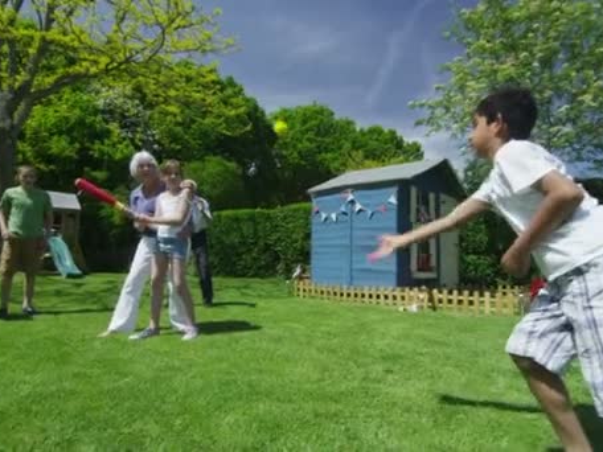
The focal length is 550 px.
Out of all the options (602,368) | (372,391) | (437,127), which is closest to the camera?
(602,368)

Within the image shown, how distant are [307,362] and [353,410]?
1.29 meters

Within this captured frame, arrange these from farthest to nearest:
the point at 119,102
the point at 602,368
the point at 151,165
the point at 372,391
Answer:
the point at 119,102
the point at 151,165
the point at 372,391
the point at 602,368

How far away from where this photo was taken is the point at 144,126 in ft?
97.1

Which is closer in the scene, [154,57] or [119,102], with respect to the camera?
[154,57]

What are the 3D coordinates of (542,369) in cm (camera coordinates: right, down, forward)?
(118, 70, 266)

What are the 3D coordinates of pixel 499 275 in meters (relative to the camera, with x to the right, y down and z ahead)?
(5.05, 1.27, 13.90)

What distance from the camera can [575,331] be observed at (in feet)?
7.67

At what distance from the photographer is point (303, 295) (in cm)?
1346

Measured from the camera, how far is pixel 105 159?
2697 centimetres

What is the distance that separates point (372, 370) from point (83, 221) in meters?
22.8

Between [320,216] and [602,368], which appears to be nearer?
[602,368]

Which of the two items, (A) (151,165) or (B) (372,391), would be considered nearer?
(B) (372,391)

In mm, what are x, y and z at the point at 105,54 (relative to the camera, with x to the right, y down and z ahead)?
(-5181, -4523, 14702)

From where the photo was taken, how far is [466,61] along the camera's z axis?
56.5 feet

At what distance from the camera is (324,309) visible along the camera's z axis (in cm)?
905

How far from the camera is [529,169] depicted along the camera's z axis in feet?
7.52

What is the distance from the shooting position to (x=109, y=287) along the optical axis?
44.2 ft

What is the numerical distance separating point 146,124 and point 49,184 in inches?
219

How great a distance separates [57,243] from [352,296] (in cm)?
1148

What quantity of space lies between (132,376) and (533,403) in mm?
2932

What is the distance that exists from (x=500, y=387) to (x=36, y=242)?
6.47 m

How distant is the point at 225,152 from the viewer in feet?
118
